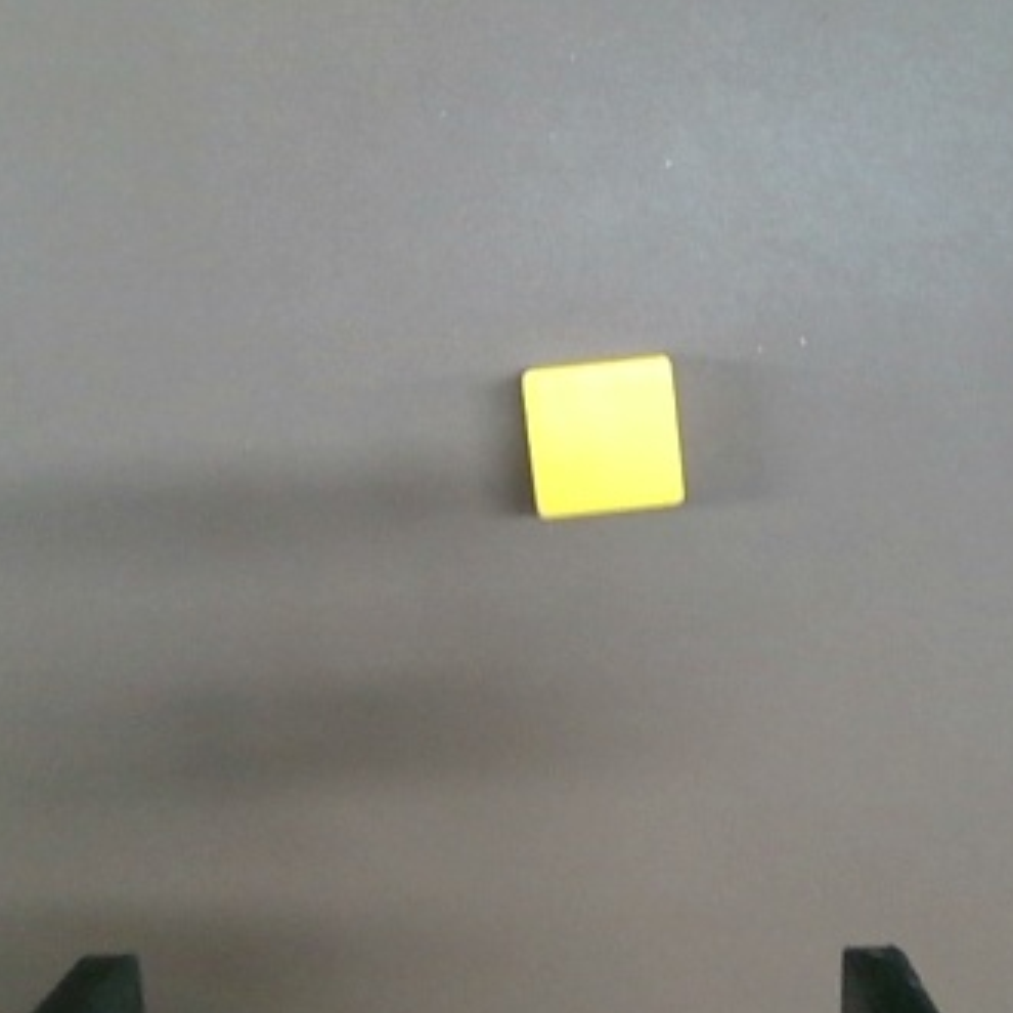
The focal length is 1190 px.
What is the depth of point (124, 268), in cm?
42.9
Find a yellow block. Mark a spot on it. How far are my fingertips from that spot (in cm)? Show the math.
Where the fingertips would meet: at (494, 974), depth ≈ 16.4 cm
Yellow block: at (603, 422), depth ≈ 39.3 cm
Ahead = object depth - fingertip depth = 39.3 - 16.4 = 22.9 cm
Right of the fingertips ≈ 2.1 cm
Down from the fingertips ≈ -9.9 cm
Total distance = sqrt(ahead^2 + right^2 + down^2) = sqrt(22.9^2 + 2.1^2 + (-9.9)^2) = 25.0 cm
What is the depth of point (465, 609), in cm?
45.0
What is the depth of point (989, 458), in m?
0.440
